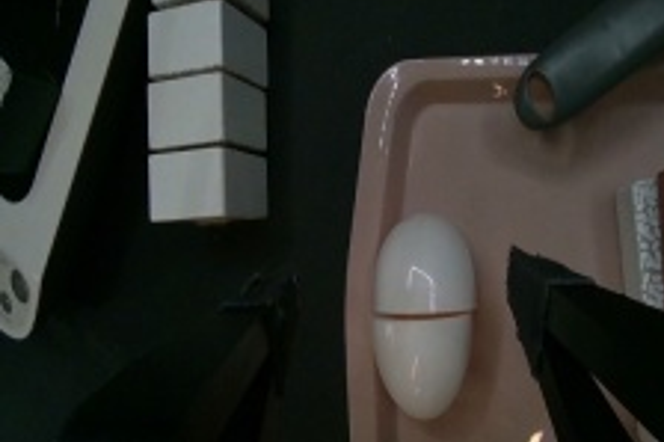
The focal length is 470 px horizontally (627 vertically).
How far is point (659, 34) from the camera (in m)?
0.143
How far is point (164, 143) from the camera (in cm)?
17.4
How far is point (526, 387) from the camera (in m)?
0.171
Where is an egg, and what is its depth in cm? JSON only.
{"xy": [425, 301], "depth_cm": 15.9}
